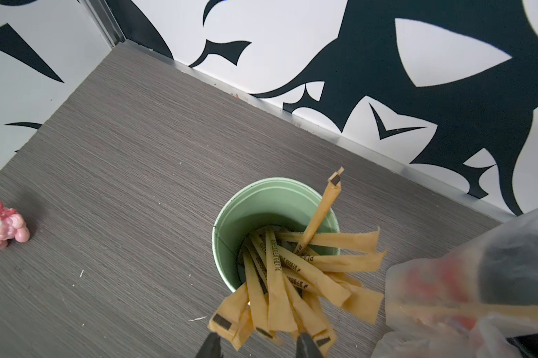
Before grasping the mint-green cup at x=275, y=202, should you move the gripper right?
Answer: yep
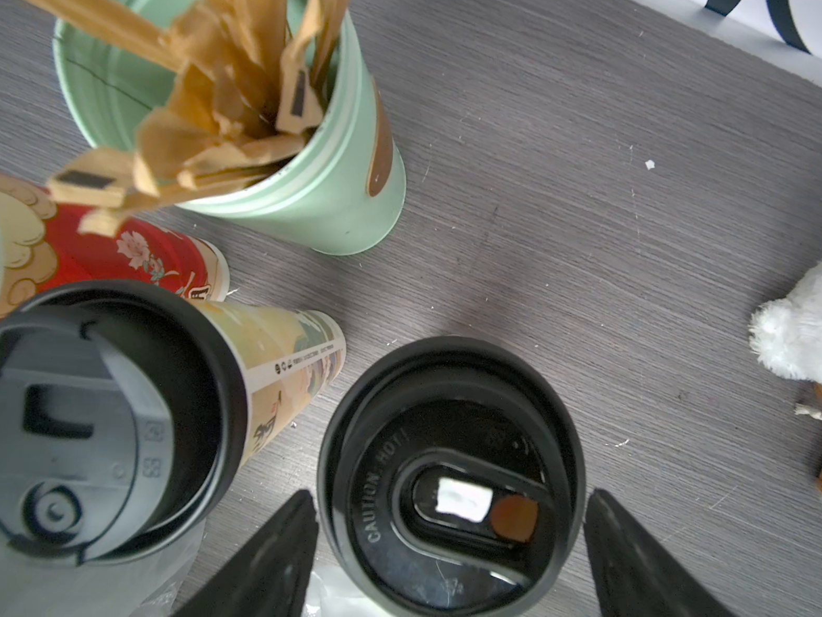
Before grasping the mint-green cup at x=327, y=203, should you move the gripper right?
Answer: nope
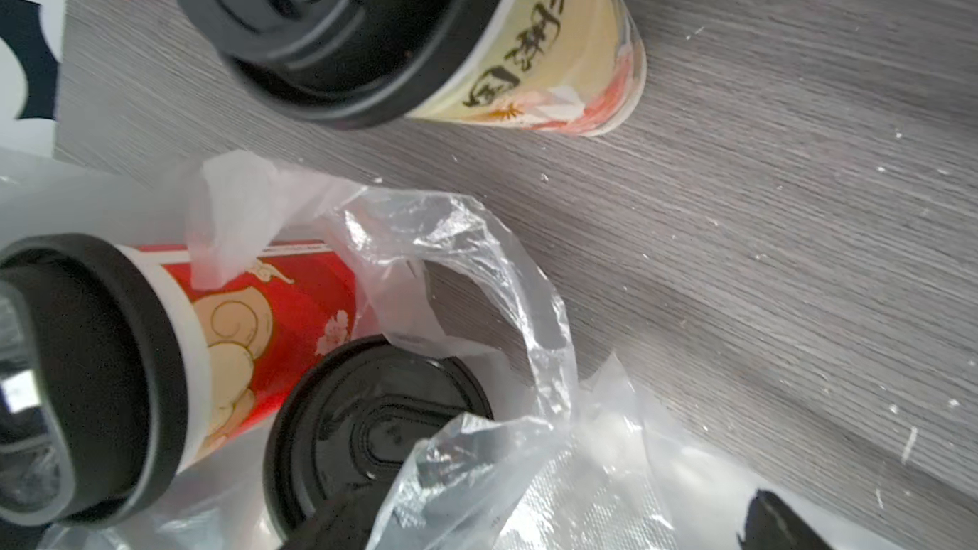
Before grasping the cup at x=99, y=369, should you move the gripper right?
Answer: nope
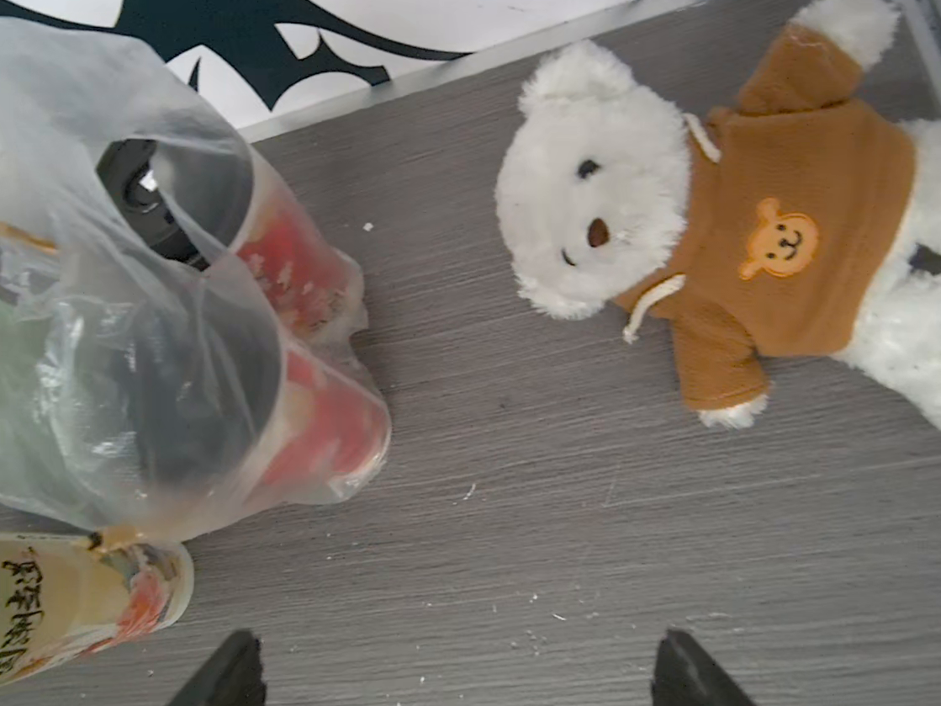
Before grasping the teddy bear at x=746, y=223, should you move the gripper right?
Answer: yep
